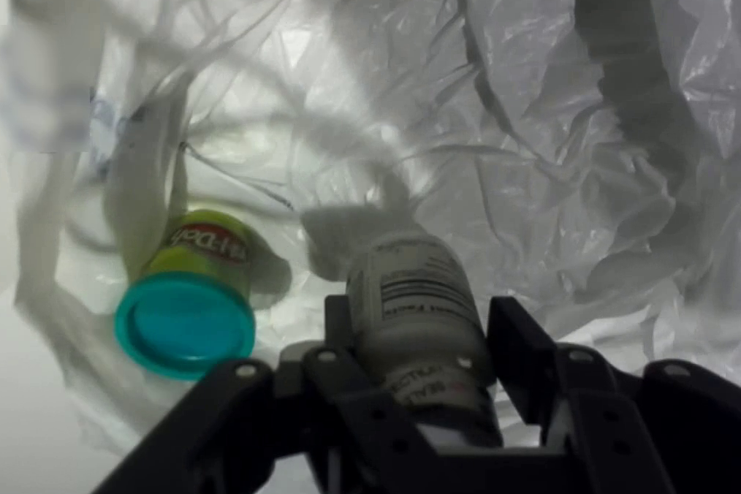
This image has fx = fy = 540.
> Does dragging the teal-lidded cup leftward take it away from the middle of the image?
(A) no (B) yes
B
> Which direction should a lid resting on the teal-lidded cup be shifted in the image to cover the small white bottle at 407,281 instead, left or right?
(A) right (B) left
A
